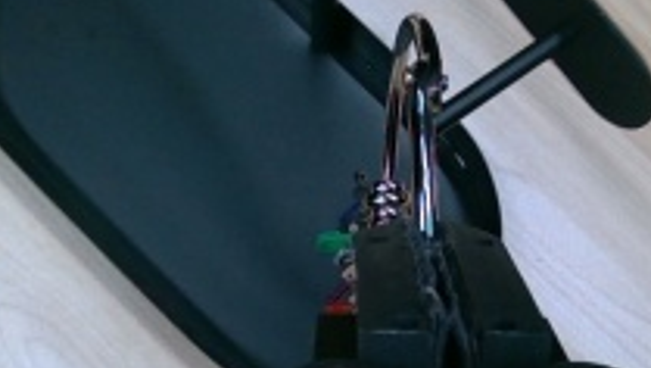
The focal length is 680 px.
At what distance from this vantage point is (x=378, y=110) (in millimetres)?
340

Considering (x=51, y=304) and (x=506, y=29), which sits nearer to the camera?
(x=51, y=304)

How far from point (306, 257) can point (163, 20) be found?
13.7 cm

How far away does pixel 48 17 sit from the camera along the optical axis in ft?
1.143

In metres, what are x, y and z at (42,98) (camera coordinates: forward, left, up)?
(0.339, 0.135, 0.040)

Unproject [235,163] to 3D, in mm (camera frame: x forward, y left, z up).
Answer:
(334, 43, 9)

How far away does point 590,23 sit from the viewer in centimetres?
13.7

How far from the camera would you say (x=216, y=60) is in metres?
0.345

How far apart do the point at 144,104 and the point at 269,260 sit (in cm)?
9.7

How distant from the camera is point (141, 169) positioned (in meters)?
0.332

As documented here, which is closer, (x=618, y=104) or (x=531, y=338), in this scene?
(x=531, y=338)

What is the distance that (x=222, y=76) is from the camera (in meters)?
0.344

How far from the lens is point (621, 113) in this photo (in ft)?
0.469

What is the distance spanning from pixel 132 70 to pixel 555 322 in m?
0.241

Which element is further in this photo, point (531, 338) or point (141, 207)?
point (141, 207)

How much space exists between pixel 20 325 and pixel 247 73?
0.524 ft

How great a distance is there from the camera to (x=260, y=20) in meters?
0.349
